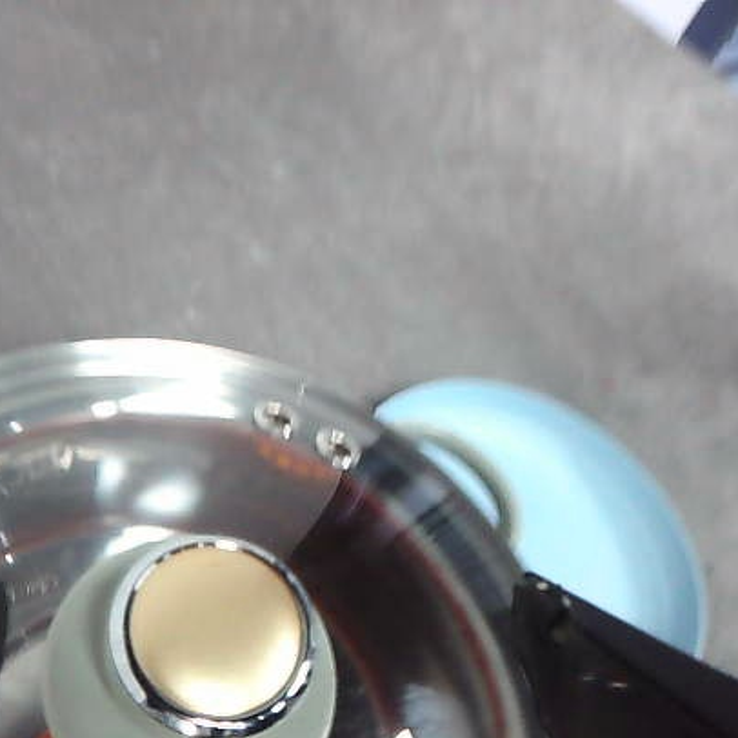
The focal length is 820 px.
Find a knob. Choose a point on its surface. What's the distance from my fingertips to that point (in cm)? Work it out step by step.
Where the fingertips would meet: at (261, 604), depth ≈ 13.3 cm
Knob: at (213, 635), depth ≈ 18.0 cm
Forward = object depth - fingertip depth = 18.0 - 13.3 = 4.7 cm
Right of the fingertips ≈ -1.1 cm
Down from the fingertips ≈ 1.6 cm
Distance = √(forward² + right² + down²) = √(4.7² + (-1.1)² + 1.6²) = 5.1 cm
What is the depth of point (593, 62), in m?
0.820
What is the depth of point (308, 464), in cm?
29.1
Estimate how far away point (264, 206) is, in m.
0.566
